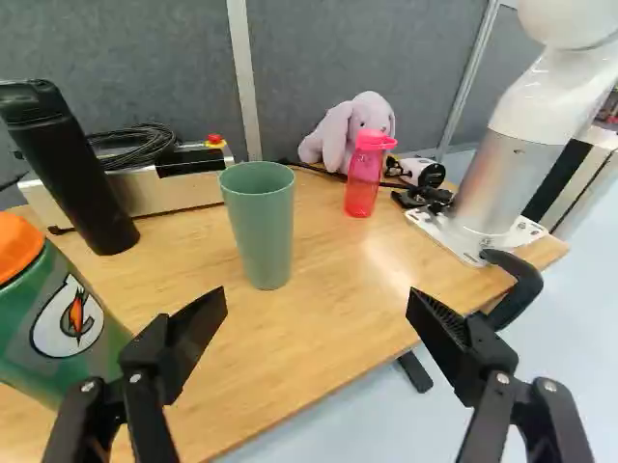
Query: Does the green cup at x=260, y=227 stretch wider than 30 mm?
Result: yep
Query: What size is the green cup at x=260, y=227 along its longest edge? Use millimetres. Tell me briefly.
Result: Measured along its longest side, the green cup at x=260, y=227 is about 176 mm.
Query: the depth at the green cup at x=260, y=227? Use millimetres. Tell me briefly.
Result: Seen from the camera, the green cup at x=260, y=227 lies at a depth of 262 mm.
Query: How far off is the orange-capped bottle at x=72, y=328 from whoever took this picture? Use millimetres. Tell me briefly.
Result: From where the picture was taken, the orange-capped bottle at x=72, y=328 is about 150 mm away.
